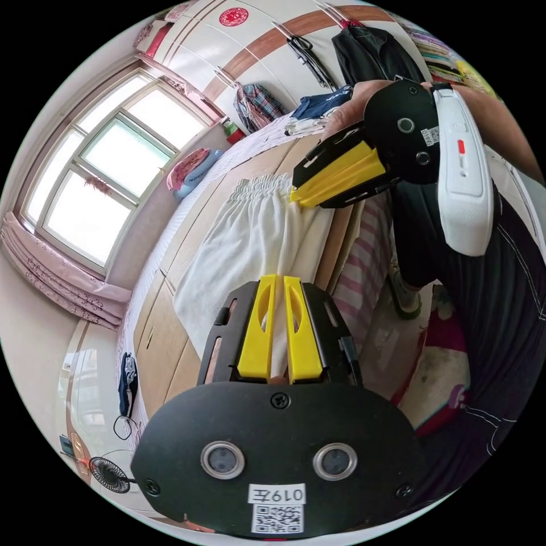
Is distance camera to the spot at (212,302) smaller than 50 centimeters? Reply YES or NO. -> YES
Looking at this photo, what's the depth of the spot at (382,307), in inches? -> About 30.2 inches
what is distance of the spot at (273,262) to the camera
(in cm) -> About 24.4 centimeters
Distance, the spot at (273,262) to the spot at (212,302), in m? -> About 0.143 meters
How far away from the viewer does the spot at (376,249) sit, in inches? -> About 12.1 inches
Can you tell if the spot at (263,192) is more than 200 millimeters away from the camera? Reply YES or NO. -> YES
